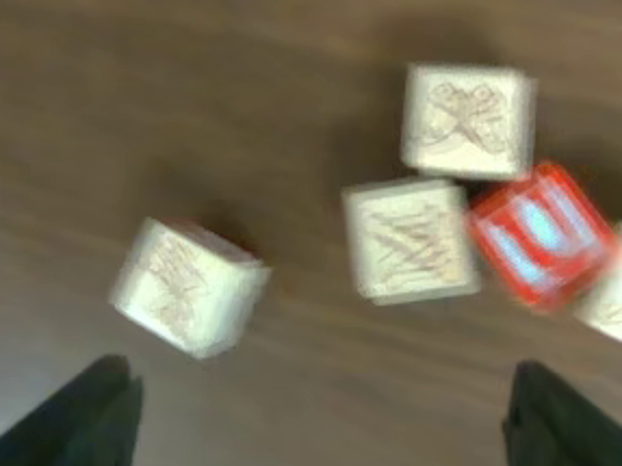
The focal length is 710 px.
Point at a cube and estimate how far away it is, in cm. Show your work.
Pixel: (469, 105)
Opposite edges: (466, 176), (470, 67)
Size in pixels = sqrt((470 - 466)^2 + (176 - 67)^2) = 109 px
Physical size ≈ 3.1 cm
Depth = focal length * physical size / size in pixels = 710 * 3.1 / 109 = 20.2 cm
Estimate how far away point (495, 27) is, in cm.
23.4
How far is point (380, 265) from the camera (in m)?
0.203
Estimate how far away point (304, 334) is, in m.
0.235
